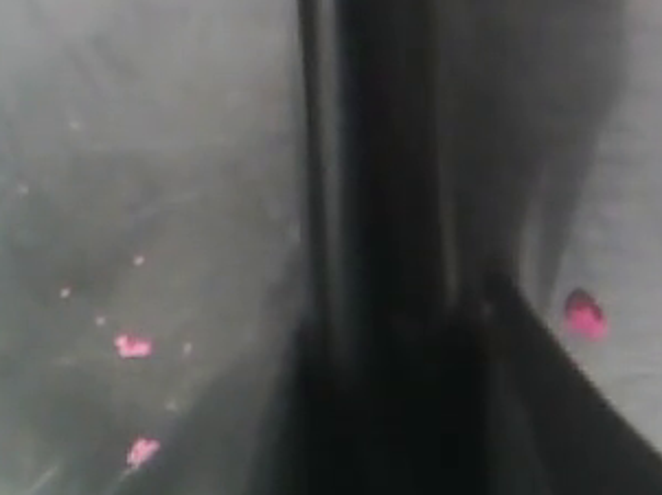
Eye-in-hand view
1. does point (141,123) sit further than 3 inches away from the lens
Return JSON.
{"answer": true}
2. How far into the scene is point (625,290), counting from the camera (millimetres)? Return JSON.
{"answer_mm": 118}
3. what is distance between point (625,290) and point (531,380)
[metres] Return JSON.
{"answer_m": 0.030}
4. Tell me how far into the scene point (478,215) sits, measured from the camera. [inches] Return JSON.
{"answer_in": 4.6}
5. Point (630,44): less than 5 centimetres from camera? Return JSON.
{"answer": false}
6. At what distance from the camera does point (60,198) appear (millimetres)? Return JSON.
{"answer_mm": 124}
